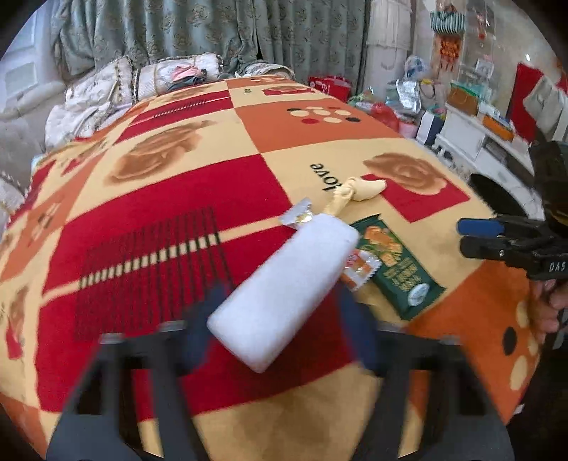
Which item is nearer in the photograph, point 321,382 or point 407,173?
point 321,382

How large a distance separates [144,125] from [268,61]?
1650 mm

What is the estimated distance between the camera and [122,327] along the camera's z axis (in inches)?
4.87

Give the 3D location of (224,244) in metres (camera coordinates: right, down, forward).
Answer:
(-0.048, 0.010, 0.181)

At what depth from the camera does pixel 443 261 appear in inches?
6.53

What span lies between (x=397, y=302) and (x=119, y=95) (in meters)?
1.876

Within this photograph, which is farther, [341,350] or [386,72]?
[386,72]

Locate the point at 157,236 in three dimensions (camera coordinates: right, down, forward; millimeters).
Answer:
(-118, 4, 186)

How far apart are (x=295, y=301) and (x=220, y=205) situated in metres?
0.149

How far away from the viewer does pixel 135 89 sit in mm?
1082

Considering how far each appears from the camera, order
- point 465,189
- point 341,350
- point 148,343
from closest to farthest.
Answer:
1. point 148,343
2. point 341,350
3. point 465,189

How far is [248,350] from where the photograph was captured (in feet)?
0.269

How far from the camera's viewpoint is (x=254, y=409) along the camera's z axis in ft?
0.317

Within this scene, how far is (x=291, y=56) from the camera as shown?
5.205 feet

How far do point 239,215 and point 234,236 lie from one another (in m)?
0.026

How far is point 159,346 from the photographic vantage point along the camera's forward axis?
60 millimetres

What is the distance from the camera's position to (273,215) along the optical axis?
0.670ft

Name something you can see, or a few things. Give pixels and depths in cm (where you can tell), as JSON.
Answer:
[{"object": "white foam block", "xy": [284, 284], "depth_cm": 9.9}, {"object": "white cabinet", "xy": [490, 142]}, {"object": "patterned blanket", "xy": [160, 220], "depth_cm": 20.1}]
